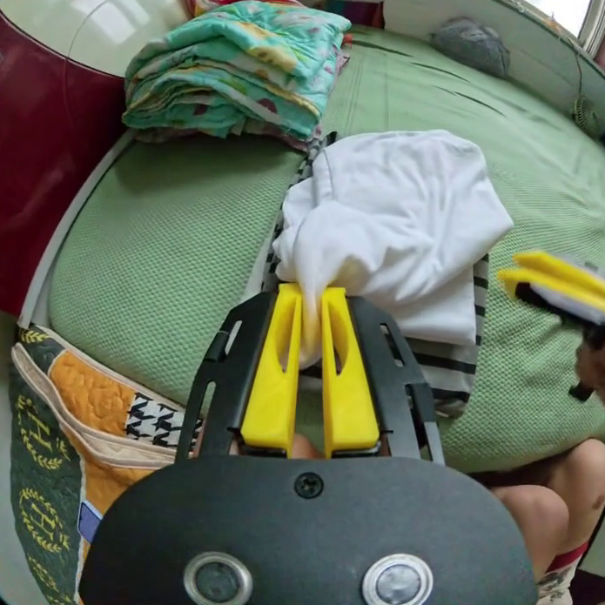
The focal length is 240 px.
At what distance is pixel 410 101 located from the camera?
51.5 centimetres

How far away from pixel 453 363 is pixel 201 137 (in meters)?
0.644

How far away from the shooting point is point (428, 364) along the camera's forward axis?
27.8 centimetres

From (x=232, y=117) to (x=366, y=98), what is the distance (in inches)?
15.86

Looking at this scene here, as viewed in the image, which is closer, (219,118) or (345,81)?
(219,118)

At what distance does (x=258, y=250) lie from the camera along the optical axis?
0.350 metres

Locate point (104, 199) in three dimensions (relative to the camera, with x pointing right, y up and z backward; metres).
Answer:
(-0.414, 0.208, -0.381)

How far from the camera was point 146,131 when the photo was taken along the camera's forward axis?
418 mm

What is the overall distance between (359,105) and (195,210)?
1.633 ft

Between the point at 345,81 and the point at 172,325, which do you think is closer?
the point at 172,325

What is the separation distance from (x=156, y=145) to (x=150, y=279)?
0.362 metres

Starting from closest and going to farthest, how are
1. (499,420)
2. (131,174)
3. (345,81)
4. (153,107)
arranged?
1. (499,420)
2. (153,107)
3. (131,174)
4. (345,81)

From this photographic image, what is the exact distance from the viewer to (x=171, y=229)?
1.195 ft

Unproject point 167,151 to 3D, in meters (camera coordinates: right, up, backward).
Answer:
(-0.305, 0.333, -0.435)

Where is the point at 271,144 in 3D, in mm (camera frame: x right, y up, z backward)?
(-66, 318, -430)

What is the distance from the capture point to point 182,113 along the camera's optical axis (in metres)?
0.347

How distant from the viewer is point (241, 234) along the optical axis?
360 mm

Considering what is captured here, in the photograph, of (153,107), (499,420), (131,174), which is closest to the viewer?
(499,420)

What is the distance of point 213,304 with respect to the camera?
0.324 meters

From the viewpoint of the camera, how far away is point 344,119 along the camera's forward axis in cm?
47.7

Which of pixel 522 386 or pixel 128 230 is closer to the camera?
pixel 522 386

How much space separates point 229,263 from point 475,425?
0.445 m

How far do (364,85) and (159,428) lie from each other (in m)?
0.943
